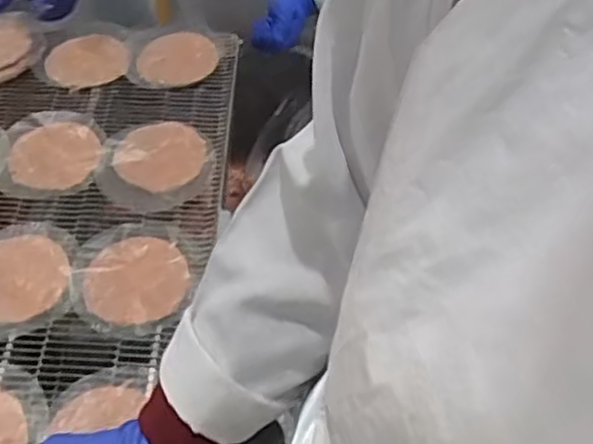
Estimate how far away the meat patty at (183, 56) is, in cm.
83.6
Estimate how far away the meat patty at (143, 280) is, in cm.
64.7
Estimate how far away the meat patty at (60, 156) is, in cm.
74.1
